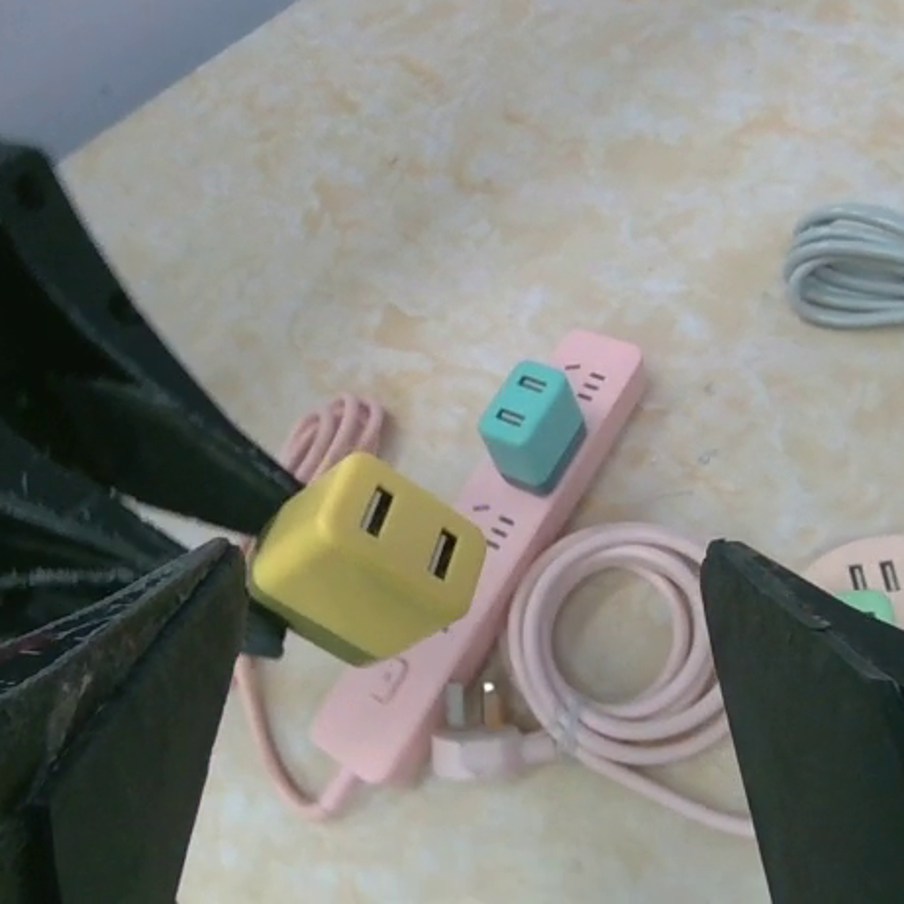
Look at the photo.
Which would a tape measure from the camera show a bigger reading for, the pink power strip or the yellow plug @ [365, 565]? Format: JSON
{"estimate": "the pink power strip"}
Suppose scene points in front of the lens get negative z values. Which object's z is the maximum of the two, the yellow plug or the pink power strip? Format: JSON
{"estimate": "the yellow plug"}
